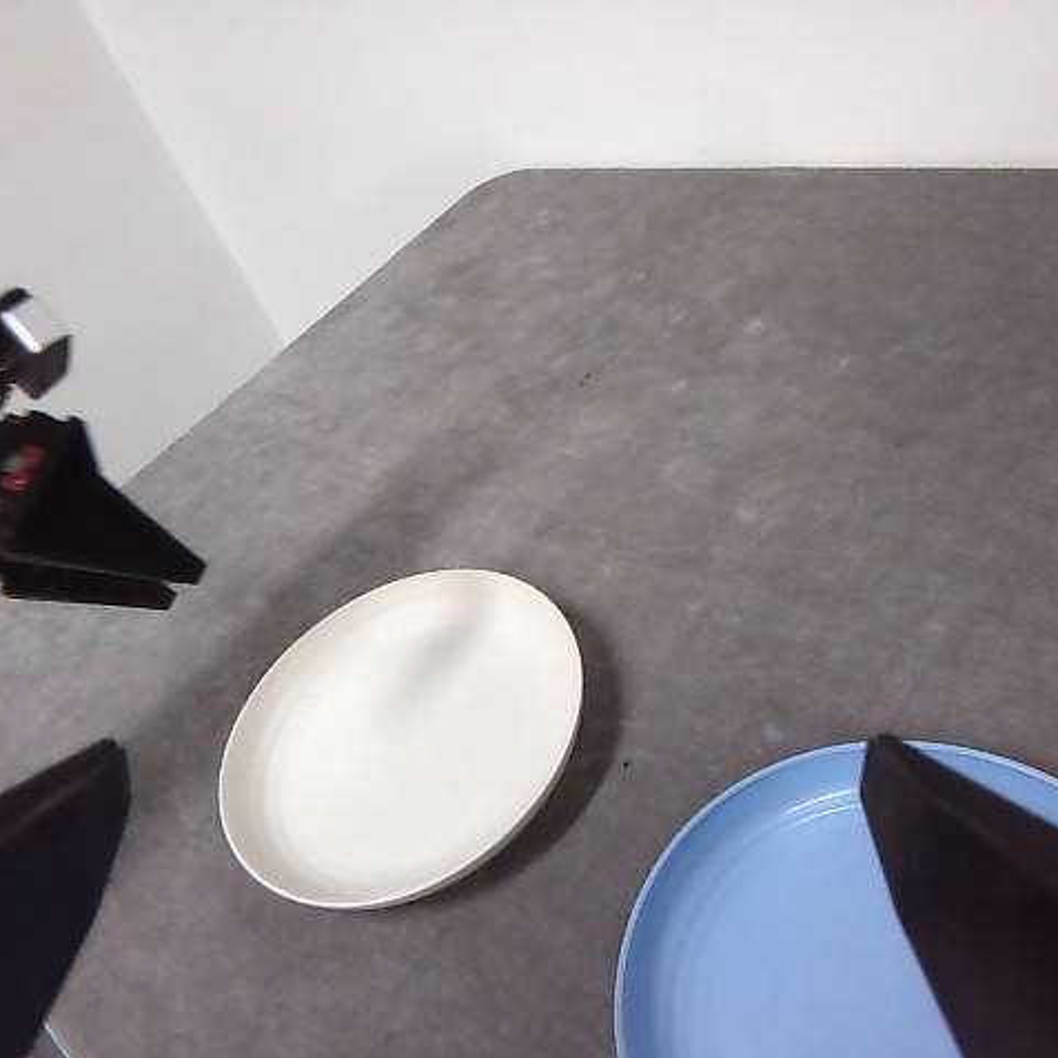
Is the horizontal gap from the blue plate @ (766,954) to the right edge bigger than half the image width? -> no
If I push the blue plate @ (766,954) from its right side, will it move away from the centre or toward the centre of the photo? -> toward the centre
